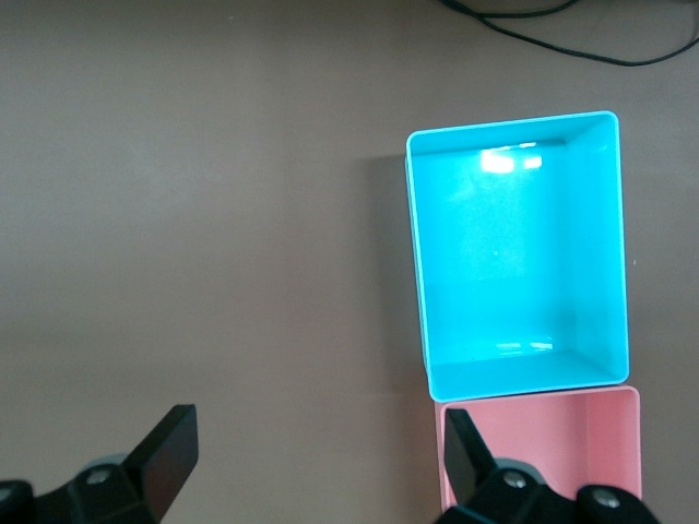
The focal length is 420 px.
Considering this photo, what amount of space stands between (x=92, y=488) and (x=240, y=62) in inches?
22.56

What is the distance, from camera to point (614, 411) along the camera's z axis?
551 mm

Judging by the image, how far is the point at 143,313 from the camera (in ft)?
1.962

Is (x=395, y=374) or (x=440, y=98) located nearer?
(x=440, y=98)

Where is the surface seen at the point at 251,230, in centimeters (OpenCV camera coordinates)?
(-13.9, -4.6, 58.6)

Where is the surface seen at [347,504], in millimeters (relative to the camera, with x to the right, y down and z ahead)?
(-7, 358, 623)

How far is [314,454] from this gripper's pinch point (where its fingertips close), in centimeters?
50.5

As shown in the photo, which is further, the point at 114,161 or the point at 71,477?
the point at 71,477

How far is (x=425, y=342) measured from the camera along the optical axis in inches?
20.01

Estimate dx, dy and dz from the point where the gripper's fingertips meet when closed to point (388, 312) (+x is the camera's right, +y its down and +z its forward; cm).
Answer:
(6.1, 0.9, 43.2)

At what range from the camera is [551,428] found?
0.609 meters

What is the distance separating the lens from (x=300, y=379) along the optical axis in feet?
1.987

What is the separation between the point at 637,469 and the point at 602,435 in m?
0.062

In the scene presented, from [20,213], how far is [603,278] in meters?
0.786

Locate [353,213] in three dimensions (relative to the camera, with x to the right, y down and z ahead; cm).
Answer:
(0.1, -6.9, 58.3)

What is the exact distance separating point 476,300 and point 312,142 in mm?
316

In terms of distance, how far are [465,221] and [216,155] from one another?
1.160 ft

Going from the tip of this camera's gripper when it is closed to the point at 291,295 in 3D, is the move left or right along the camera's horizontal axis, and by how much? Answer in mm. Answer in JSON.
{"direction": "left", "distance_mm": 75}

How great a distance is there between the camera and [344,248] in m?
0.588

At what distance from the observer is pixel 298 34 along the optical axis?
0.561 metres

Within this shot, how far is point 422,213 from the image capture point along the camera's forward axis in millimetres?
583

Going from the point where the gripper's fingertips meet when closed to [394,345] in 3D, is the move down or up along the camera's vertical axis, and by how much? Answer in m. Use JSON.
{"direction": "down", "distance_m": 0.056}

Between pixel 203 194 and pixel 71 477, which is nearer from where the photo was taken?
pixel 203 194

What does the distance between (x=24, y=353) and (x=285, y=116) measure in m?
0.506

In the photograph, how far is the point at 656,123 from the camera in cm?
56.8
